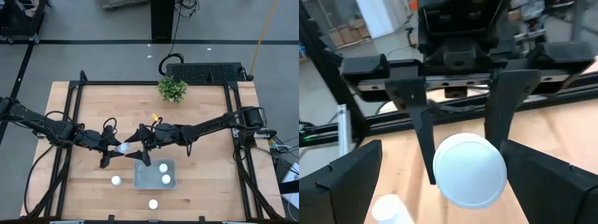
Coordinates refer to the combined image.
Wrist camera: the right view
object width the cap @ (x=470, y=169) (cm):
3.6
